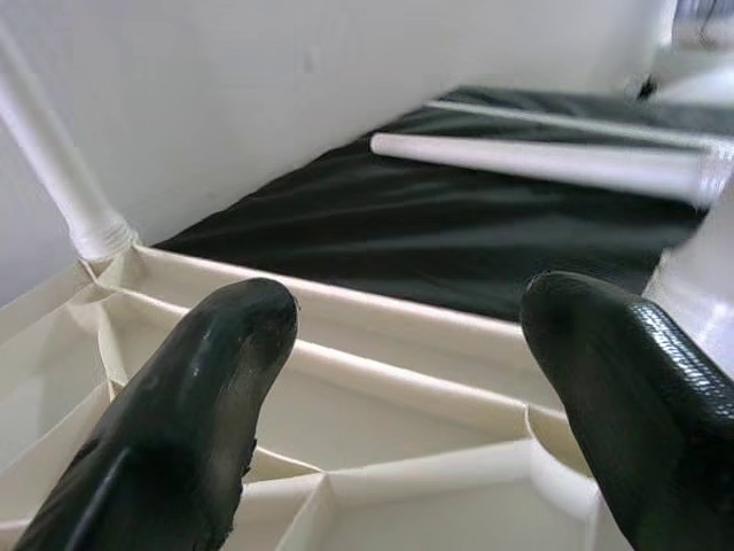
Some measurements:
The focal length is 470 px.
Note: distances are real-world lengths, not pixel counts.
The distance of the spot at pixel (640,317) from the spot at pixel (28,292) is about 50.4 cm.
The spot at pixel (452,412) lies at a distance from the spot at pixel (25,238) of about 40.3 cm.
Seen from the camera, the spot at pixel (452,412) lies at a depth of 24.3 cm.
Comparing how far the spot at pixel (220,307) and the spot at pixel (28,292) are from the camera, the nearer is the spot at pixel (220,307).
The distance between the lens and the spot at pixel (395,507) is 22.1 cm.
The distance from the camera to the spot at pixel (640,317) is 7.0 cm.
